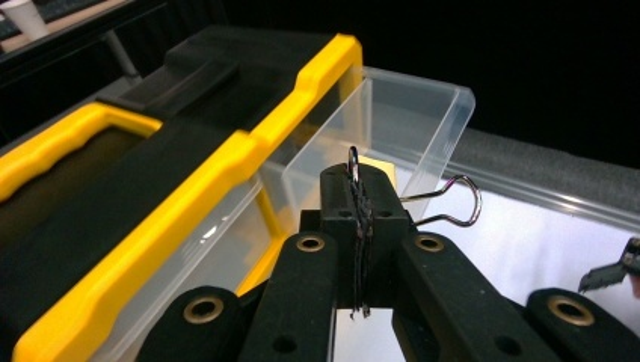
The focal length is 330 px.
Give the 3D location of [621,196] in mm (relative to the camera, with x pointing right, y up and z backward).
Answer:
(1058, -55, -1143)

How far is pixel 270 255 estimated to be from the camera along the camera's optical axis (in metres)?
0.24

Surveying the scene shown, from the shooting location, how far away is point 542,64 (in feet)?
3.31

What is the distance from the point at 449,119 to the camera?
20.0 cm

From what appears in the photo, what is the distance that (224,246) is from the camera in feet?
0.66

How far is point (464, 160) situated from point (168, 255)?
132.7cm

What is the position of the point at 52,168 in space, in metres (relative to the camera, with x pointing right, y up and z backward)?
(-0.173, 0.009, -0.210)

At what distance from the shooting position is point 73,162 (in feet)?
0.69

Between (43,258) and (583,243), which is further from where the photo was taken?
(583,243)

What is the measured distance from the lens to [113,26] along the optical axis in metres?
1.15

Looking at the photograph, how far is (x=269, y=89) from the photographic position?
223 millimetres

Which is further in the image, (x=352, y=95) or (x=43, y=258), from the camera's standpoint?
(x=352, y=95)

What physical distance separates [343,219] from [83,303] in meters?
0.11

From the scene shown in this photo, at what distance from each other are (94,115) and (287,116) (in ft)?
0.46

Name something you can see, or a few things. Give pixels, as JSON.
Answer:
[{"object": "clear drawer", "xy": [408, 119]}, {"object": "binder clip", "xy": [375, 166]}]

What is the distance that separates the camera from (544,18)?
925mm

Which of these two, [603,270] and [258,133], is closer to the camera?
[258,133]

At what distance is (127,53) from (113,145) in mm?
1643
